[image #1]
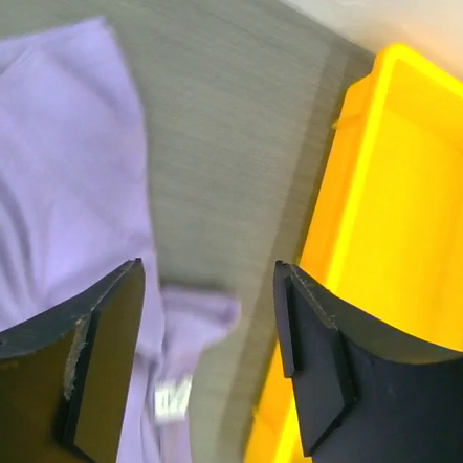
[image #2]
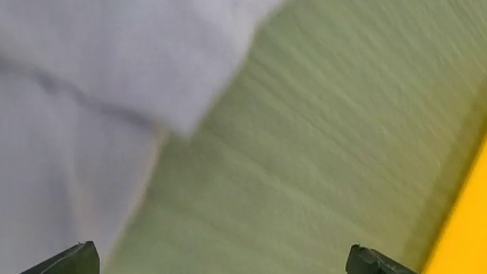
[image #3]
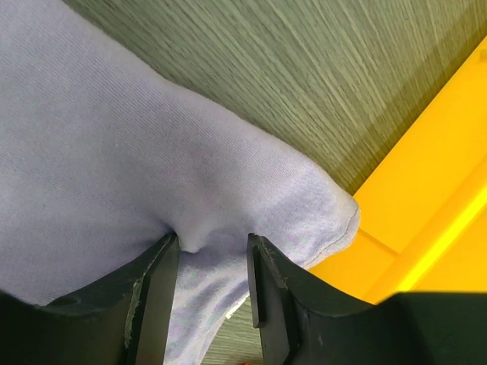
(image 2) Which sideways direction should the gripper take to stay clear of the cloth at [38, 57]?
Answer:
right
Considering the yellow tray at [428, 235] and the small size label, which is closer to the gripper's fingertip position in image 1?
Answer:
the small size label
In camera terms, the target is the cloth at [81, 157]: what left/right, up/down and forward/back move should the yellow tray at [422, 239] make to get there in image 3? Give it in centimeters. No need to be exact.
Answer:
15 cm left / 3 cm up / 5 cm back
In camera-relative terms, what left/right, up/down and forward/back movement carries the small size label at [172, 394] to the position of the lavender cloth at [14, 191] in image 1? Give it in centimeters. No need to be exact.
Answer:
10 cm left / 15 cm up / 4 cm back
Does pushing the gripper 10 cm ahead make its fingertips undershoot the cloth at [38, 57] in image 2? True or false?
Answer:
false
